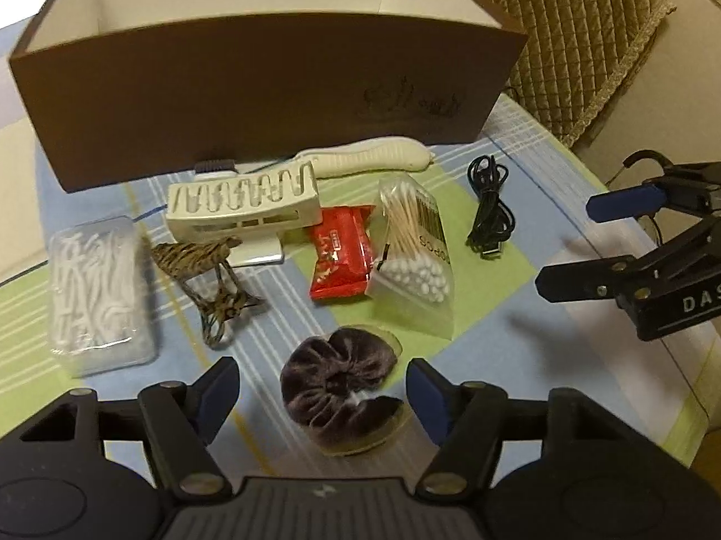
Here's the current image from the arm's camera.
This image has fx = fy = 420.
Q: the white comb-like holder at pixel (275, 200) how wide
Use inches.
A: Around 1.4 in.
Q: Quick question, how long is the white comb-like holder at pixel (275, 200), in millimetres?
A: Around 82 mm.
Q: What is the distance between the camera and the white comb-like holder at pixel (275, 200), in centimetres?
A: Around 21.8 cm.
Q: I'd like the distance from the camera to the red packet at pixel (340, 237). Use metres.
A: Around 0.235 m.
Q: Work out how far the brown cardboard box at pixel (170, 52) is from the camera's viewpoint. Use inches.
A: Around 7.7 in.
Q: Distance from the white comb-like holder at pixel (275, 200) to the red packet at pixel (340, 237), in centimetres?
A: Around 4.3 cm.
